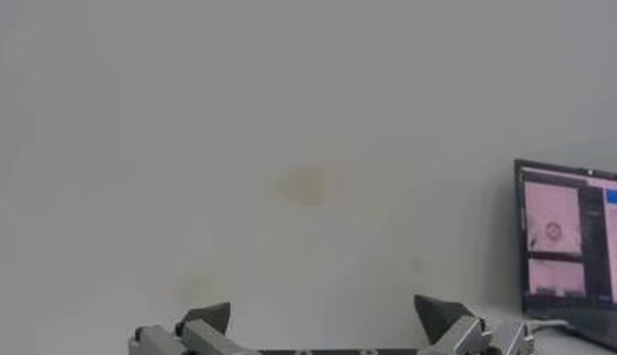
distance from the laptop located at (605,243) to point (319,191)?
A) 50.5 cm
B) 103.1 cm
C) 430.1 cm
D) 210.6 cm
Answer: A)
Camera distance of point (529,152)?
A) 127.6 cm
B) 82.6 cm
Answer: B)
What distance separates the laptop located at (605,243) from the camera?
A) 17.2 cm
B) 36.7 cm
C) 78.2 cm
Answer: C)
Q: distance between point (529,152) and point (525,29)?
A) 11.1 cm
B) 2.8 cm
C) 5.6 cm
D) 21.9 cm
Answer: D)
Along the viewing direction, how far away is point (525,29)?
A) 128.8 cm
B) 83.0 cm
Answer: B)
